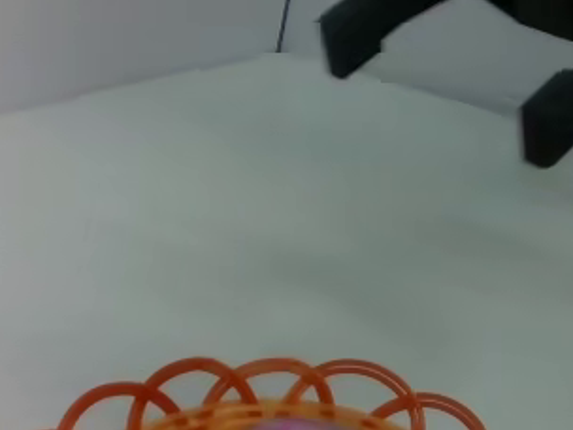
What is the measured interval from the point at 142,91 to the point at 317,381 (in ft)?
1.333

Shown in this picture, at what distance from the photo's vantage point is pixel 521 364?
17.97 inches

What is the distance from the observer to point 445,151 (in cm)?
71.7

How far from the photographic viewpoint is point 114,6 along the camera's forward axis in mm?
681

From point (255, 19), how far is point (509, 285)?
1.204 feet

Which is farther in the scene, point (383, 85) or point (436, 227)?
point (383, 85)

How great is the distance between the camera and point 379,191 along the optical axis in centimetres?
62.5

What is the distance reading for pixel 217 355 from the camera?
1.370 feet

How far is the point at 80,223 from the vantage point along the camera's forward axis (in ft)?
1.668

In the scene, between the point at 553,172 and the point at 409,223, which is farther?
the point at 553,172

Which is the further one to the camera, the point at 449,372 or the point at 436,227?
the point at 436,227

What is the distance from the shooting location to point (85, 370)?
0.391 m

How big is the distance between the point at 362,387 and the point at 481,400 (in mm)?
45

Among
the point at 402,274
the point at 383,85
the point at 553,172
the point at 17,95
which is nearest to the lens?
the point at 402,274

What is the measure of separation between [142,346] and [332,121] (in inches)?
13.66

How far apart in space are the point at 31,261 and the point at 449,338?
17.2cm

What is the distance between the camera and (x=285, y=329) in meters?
0.447

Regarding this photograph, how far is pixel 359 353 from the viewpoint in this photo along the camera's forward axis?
1.442ft

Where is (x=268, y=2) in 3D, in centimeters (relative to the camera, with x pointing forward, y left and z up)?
(83.8, 1.3, 15.1)

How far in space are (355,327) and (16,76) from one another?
0.874 ft

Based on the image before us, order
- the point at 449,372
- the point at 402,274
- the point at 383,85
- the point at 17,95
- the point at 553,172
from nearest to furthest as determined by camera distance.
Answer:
the point at 449,372 < the point at 402,274 < the point at 17,95 < the point at 553,172 < the point at 383,85

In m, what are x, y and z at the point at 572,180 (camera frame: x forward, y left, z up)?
(0.711, -0.176, 0.021)

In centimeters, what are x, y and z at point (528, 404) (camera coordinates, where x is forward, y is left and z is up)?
(42.5, -9.1, -7.1)
